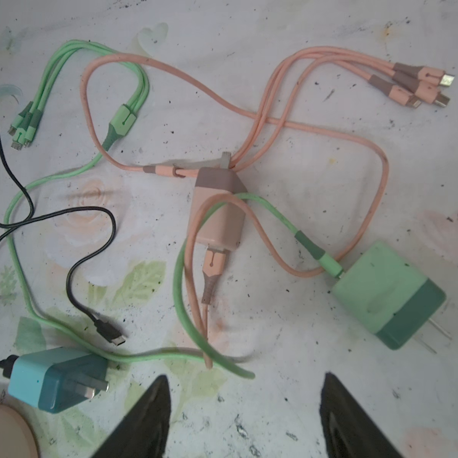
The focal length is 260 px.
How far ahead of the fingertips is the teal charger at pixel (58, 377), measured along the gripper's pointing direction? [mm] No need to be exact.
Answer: 52 mm more.
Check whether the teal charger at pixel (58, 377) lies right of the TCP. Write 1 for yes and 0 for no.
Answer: 0
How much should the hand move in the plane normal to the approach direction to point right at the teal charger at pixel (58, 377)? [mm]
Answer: It's 121 mm to the left and 61 mm down in the gripper's frame.
